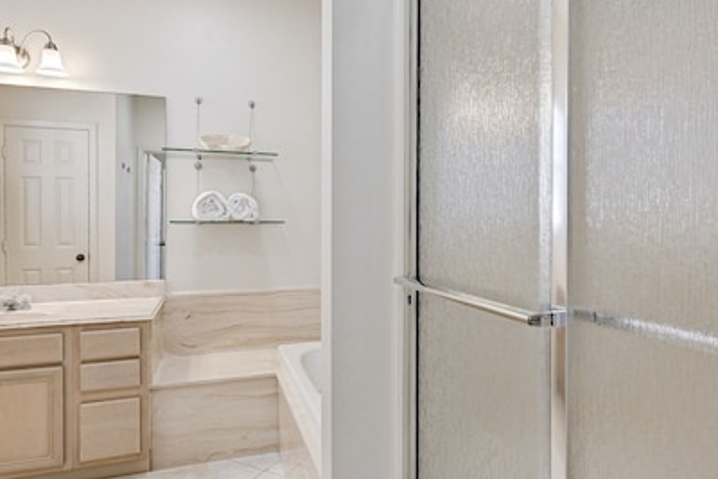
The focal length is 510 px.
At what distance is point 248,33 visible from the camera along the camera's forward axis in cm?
317

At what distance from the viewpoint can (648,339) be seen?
65 centimetres

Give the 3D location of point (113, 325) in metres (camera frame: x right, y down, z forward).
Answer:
(-1.16, 0.41, 2.52)

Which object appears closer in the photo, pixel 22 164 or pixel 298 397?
pixel 298 397

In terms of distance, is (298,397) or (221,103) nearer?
(298,397)

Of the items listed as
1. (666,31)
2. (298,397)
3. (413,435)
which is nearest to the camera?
(666,31)

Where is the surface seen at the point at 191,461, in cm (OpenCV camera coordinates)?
(-86, 115, 270)

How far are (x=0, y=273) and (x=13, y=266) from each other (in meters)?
0.07

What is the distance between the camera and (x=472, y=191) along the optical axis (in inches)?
42.7

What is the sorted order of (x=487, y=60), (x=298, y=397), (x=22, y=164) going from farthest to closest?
(x=22, y=164) → (x=298, y=397) → (x=487, y=60)

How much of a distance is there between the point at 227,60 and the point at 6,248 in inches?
62.7

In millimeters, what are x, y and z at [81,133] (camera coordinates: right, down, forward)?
(-1526, -588, 2938)

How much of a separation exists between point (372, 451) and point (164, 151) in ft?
7.56

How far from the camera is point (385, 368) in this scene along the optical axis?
143 cm

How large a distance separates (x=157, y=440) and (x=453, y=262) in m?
2.16

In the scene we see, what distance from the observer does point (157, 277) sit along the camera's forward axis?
306 cm

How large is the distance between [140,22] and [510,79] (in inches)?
107

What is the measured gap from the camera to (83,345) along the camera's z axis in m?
2.47

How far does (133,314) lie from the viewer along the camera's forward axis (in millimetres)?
2561

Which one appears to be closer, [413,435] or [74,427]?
[413,435]

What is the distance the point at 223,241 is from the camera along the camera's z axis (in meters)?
3.18

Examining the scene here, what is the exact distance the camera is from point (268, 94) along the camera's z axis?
10.5 ft

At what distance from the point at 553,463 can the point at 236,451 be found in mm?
2303
